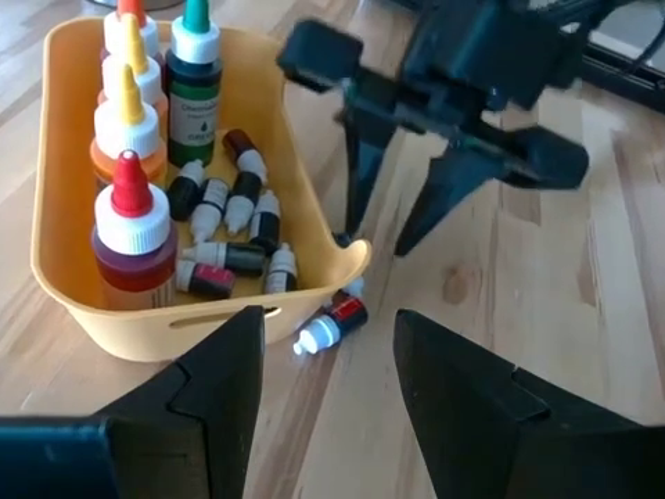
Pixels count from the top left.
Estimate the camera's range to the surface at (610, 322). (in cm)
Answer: It's 34.8 cm away.
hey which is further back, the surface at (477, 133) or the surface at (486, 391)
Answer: The surface at (477, 133) is deeper.
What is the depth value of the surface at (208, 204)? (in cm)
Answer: Somewhere near 27.7 cm.
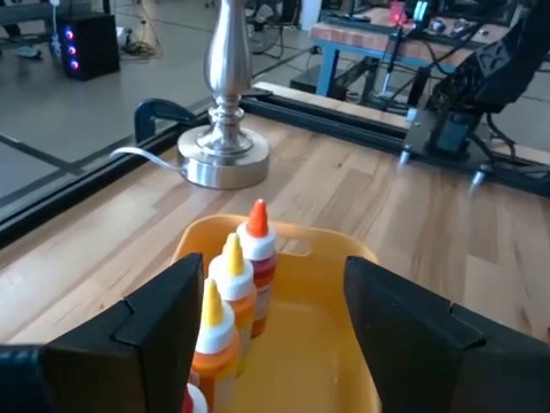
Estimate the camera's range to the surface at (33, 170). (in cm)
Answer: It's 204.6 cm away.
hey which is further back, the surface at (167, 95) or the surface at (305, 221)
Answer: The surface at (167, 95) is deeper.
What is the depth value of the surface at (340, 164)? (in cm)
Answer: Somewhere near 56.8 cm.
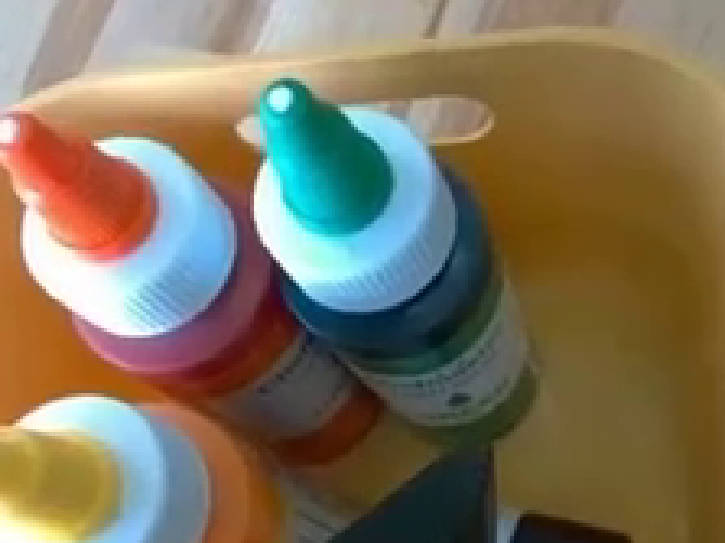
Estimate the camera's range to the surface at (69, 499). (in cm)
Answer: It's 14.1 cm away.
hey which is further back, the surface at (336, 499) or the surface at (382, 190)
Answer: The surface at (336, 499) is deeper.
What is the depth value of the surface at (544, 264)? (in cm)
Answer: Somewhere near 23.7 cm.
